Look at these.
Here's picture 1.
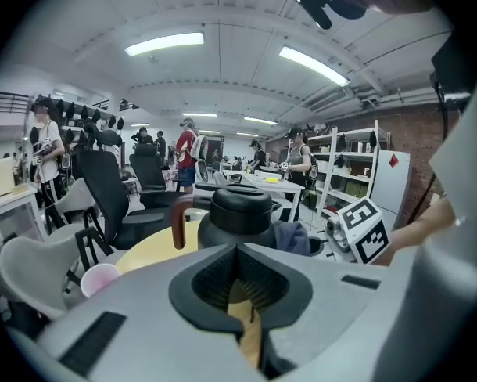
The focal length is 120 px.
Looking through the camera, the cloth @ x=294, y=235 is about 18.0 centimetres away.
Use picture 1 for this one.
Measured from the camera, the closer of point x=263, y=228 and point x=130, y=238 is point x=263, y=228.
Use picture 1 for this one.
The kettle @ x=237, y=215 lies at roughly 14.4 centimetres from the camera.
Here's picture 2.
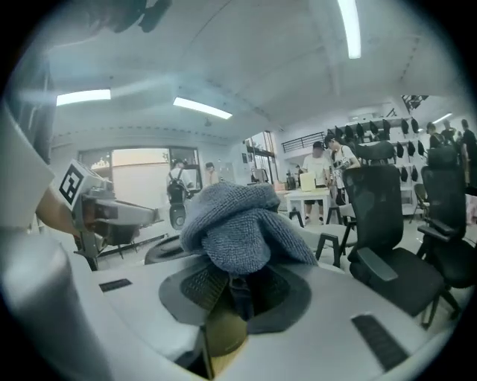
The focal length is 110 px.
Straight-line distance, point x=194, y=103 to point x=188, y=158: 215.2 centimetres.
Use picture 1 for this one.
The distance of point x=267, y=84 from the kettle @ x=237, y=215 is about 339.4 centimetres.
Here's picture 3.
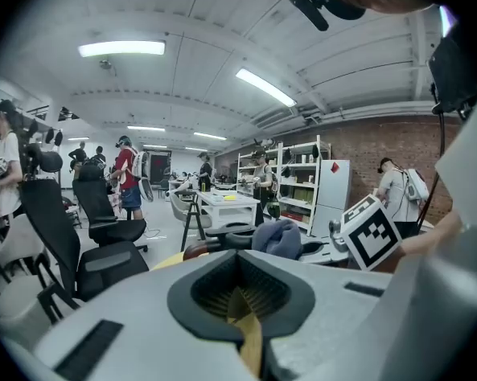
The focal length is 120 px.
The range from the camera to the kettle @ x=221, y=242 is 21.0 centimetres.
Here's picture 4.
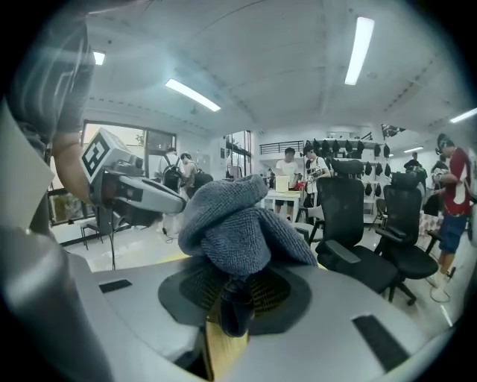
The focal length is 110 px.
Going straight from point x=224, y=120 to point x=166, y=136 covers 185.6 centimetres.
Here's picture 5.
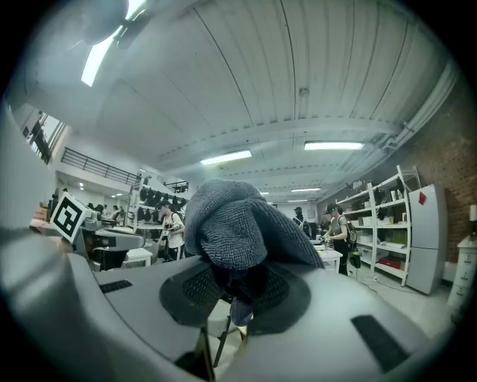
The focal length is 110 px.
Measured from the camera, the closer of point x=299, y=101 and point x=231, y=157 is point x=299, y=101.
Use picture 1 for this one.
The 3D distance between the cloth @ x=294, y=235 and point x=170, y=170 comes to 254.8 centimetres.
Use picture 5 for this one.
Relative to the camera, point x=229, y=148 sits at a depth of 256.2 centimetres.
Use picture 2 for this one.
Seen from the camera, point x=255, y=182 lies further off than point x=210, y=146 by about 141.2 centimetres.
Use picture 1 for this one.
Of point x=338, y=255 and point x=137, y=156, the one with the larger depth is point x=137, y=156.
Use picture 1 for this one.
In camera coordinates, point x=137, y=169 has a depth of 112.8 centimetres.
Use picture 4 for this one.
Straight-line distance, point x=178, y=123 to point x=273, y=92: 278.7 centimetres.
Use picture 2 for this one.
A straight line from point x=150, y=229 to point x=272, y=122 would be 456.9 centimetres long.
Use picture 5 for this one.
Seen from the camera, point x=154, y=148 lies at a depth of 241.6 centimetres.
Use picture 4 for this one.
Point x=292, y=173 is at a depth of 213.5 centimetres.
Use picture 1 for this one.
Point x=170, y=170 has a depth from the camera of 218.9 centimetres.
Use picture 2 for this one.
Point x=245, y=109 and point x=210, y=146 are 193.1 centimetres apart.
